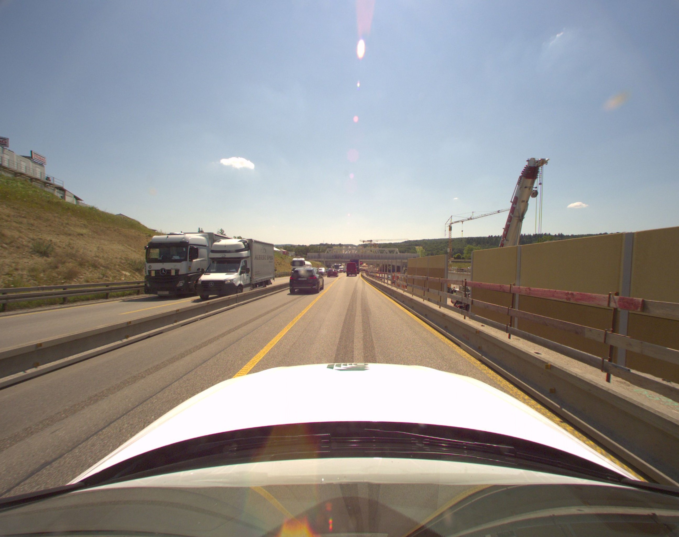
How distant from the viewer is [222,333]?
611 centimetres

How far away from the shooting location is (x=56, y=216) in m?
21.6

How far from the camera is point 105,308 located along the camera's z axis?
35.0 feet

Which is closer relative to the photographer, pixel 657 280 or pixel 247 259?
pixel 657 280

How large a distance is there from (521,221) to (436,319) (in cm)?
1991

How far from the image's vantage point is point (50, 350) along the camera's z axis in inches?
155

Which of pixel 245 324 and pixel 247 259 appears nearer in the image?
pixel 245 324

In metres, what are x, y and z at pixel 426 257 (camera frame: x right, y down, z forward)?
(9.30, -1.06, 28.68)

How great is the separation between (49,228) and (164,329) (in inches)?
894

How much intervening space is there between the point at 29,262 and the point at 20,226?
5.33 meters

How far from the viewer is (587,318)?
30.5 feet

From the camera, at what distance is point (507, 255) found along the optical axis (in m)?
14.1

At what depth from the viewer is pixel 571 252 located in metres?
10.0

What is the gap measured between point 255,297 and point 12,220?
19838 mm

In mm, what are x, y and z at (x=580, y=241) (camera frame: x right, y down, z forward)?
(8938, -953, 9603)

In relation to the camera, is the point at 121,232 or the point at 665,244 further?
the point at 121,232

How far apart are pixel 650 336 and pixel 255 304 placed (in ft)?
43.9

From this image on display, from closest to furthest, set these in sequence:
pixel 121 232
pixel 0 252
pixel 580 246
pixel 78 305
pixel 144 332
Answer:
1. pixel 144 332
2. pixel 580 246
3. pixel 78 305
4. pixel 0 252
5. pixel 121 232

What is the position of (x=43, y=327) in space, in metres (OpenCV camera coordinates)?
(-8.58, 1.69, 7.24)

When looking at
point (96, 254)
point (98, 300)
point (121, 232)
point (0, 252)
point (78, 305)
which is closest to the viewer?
point (78, 305)

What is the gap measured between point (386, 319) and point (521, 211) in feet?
65.8

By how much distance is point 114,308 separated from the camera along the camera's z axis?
10800 millimetres

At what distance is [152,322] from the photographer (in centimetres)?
598
